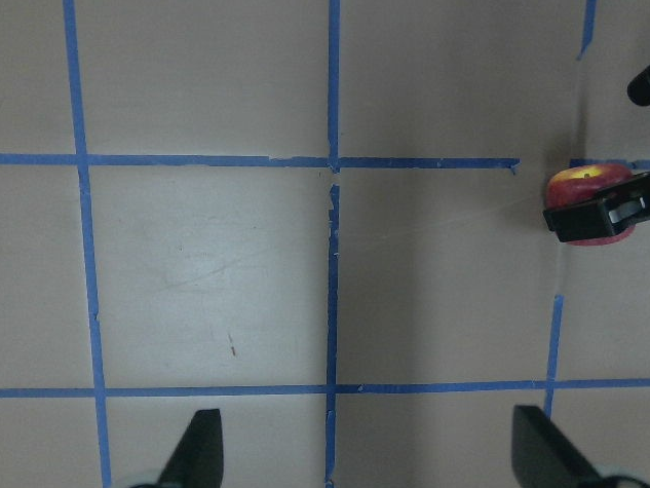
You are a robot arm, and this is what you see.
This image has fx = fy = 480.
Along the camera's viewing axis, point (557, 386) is 52.2 cm out.
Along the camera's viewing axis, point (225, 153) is 45.9 cm out.
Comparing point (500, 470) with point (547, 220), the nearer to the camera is point (547, 220).
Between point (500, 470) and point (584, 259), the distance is 25.4 cm.
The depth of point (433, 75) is 45.6 cm.
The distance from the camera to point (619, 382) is 52.5 cm.
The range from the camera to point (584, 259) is 49.6 cm.
